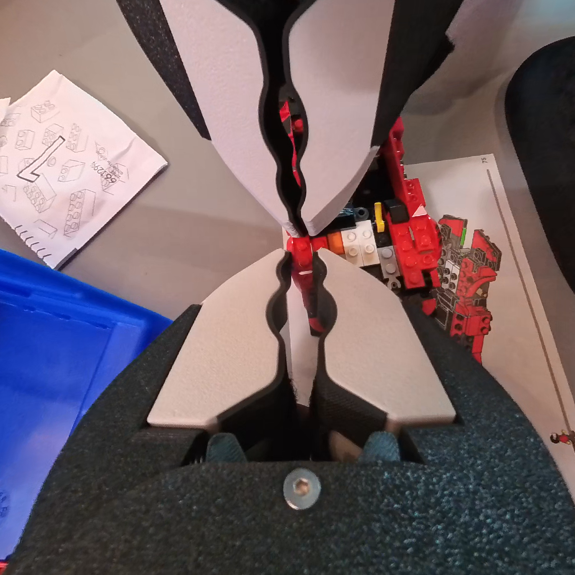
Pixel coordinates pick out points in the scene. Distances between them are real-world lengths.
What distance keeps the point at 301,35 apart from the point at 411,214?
0.09m

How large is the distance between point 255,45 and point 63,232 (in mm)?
174

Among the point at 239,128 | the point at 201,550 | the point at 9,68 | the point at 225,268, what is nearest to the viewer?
the point at 201,550

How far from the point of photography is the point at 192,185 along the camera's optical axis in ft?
0.64

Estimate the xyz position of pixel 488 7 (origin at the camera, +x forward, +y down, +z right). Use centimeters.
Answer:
(20.1, -19.7, 14.1)

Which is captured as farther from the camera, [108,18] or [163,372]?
[108,18]

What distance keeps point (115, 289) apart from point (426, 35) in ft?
0.60

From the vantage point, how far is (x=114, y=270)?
7.35 inches

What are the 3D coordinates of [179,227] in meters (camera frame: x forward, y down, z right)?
(0.188, -0.037, -0.065)

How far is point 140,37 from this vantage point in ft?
0.29

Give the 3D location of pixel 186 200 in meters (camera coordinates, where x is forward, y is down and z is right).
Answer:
(0.193, -0.055, -0.063)

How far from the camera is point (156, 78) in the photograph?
0.22 metres

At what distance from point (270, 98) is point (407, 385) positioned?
0.09 meters

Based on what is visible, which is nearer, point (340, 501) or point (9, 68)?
point (340, 501)

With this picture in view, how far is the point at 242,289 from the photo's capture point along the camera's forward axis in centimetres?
10.3

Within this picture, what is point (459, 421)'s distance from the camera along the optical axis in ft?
0.21

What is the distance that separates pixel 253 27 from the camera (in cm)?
7.9

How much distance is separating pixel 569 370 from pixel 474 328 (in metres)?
0.04

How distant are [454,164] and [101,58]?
0.27 metres

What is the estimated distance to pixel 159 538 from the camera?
4.7 centimetres

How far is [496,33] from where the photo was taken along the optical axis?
19.4 cm

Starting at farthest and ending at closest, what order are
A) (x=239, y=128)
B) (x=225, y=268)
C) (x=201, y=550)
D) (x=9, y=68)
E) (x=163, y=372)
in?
1. (x=9, y=68)
2. (x=225, y=268)
3. (x=239, y=128)
4. (x=163, y=372)
5. (x=201, y=550)
